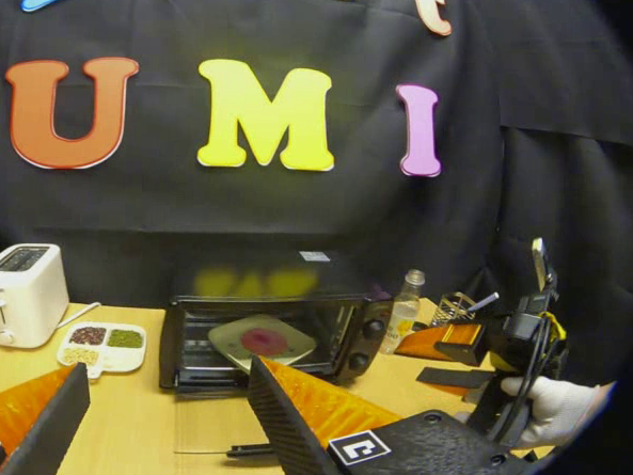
camera to pixel <241, 65> distance pls
Answer in cm. Answer in JSON. -> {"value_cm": 65.9}
camera to the white toaster at <19, 294> distance pls
Answer in cm. Answer in JSON. -> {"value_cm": 34.7}
camera to the electric oven at <262, 304> distance pls
Answer in cm. Answer in JSON. -> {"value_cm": 39.9}
camera to pixel <390, 127> distance pls
Answer in cm. Answer in JSON. -> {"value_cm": 84.1}
